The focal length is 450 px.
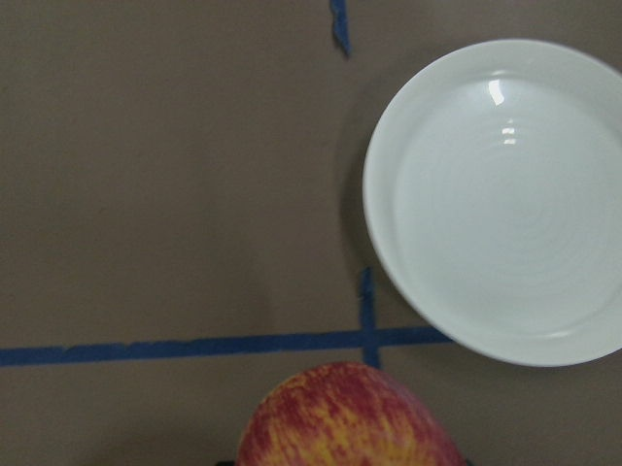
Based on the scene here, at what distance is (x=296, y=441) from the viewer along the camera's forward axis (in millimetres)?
138

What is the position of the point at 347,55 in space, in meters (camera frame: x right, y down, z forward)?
(0.022, -0.109, 0.275)

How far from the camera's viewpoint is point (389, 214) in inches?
10.21

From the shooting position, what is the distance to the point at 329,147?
0.879 ft

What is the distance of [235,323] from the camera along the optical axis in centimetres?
25.6

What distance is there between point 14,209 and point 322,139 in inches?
7.15

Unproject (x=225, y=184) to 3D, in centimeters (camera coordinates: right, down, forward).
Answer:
(-5.0, -2.9, 26.3)

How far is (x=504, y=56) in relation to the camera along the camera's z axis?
0.258 metres

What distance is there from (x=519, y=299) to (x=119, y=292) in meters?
0.227

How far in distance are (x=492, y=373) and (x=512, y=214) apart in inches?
3.64

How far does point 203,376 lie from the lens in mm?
252

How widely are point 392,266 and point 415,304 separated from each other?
0.024 metres

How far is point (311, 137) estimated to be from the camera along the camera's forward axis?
0.879 ft

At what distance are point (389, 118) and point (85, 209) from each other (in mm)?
181

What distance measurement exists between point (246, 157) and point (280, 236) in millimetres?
51

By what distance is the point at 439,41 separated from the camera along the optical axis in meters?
0.278

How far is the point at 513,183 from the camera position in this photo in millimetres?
265

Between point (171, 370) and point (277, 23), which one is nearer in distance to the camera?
point (171, 370)

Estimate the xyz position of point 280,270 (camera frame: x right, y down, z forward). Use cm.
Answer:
(-1.8, 2.0, 25.9)
